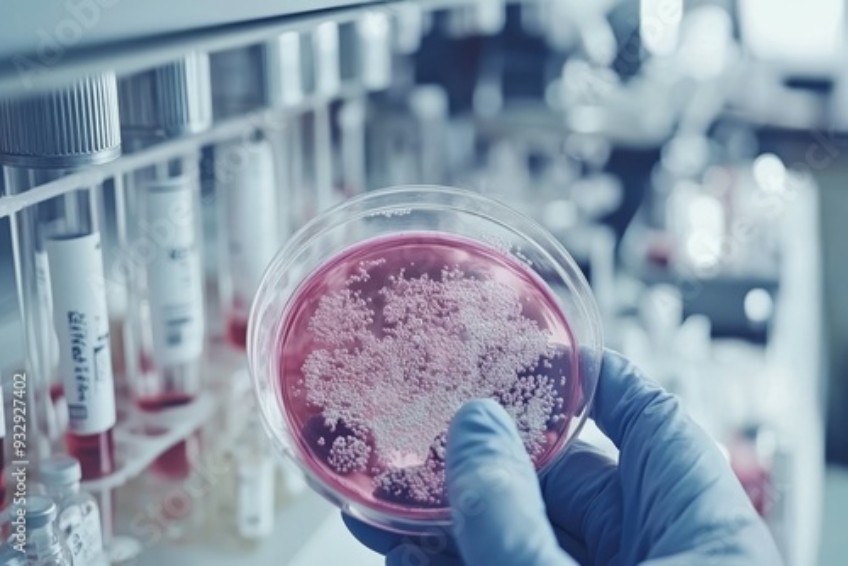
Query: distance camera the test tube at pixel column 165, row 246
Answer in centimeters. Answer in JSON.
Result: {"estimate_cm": 44.6}
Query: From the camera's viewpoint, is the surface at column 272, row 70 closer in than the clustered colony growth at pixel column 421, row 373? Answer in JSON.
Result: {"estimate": false}
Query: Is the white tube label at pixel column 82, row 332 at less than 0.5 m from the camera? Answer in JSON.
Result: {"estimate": true}
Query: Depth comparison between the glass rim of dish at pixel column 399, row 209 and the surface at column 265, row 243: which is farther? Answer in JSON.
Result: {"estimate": "surface at column 265, row 243"}
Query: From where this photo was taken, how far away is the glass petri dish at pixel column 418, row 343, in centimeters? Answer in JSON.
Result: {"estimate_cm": 37.4}
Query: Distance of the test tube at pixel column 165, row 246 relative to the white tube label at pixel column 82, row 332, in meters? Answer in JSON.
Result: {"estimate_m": 0.056}
